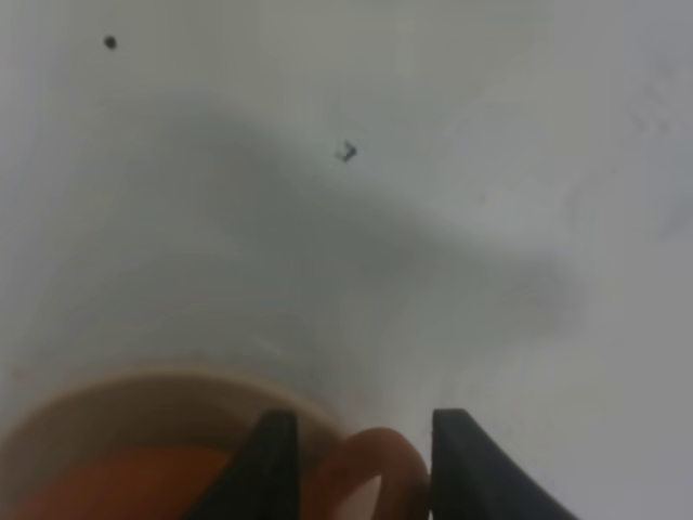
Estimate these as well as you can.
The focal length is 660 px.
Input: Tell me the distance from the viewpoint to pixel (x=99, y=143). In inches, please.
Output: Pixel (x=99, y=143) sits about 5.6 inches away.
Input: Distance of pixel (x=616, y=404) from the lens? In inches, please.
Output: 6.2 inches, roughly.
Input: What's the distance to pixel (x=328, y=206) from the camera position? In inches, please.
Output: Estimated at 5.7 inches.
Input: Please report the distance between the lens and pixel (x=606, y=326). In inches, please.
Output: Estimated at 6.0 inches.
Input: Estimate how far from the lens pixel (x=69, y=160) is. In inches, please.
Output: 5.6 inches.
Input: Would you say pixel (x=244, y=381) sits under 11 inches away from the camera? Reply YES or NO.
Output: YES.
